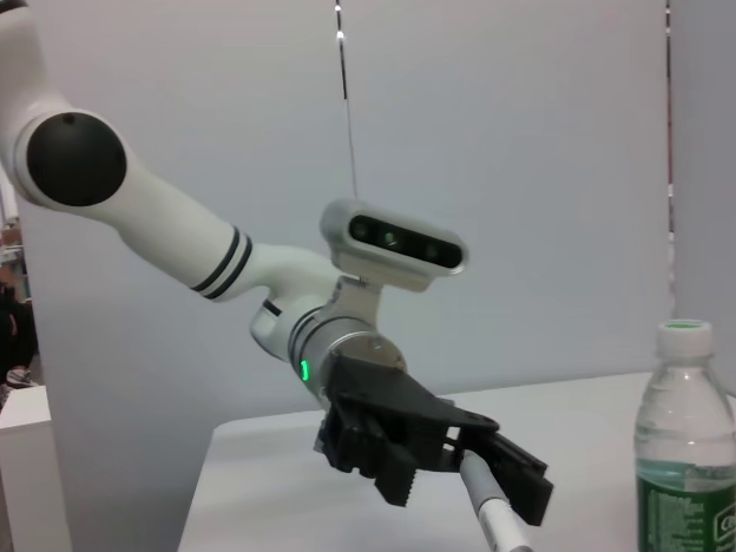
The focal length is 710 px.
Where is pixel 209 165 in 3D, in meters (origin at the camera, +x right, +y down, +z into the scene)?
(-0.187, -0.130, 0.849)

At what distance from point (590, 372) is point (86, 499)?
2.168 feet

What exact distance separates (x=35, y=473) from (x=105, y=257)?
0.94m

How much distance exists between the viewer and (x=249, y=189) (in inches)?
33.77

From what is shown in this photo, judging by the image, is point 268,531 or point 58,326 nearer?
point 268,531

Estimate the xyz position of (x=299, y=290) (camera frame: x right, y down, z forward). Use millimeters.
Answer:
(-53, 11, 553)

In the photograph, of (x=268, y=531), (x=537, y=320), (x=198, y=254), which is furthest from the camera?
(x=537, y=320)

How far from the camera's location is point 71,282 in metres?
0.86

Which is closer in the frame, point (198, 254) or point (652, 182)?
point (198, 254)

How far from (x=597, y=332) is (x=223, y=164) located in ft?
1.70

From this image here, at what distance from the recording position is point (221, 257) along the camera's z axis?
0.52 m

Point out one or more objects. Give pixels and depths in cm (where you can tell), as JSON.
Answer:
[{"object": "bottle", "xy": [682, 457], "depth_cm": 42.7}, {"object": "pen", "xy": [493, 527]}]

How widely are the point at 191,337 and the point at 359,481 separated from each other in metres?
0.32

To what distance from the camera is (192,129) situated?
33.06 inches

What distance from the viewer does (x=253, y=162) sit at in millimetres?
853

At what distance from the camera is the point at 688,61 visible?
2.765 feet

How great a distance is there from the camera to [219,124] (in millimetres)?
841

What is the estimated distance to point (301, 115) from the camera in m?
0.85
